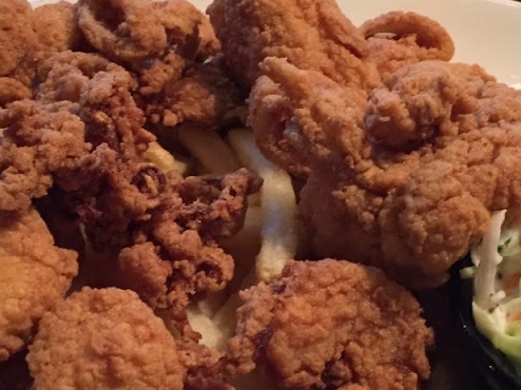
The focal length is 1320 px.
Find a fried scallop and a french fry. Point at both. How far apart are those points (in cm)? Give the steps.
Fried scallop: pixel (105, 366), depth ≈ 32.1 cm
French fry: pixel (271, 208), depth ≈ 37.8 cm
Difference across the image ≈ 5.7 cm
Depth difference = 37.8 - 32.1 = 5.7 cm
Straight-line distance = √(difference across the image² + depth difference²) = √(5.7² + 5.7²) = 8.1 cm
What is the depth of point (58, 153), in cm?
34.1
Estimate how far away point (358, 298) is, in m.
0.353
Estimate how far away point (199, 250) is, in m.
0.361
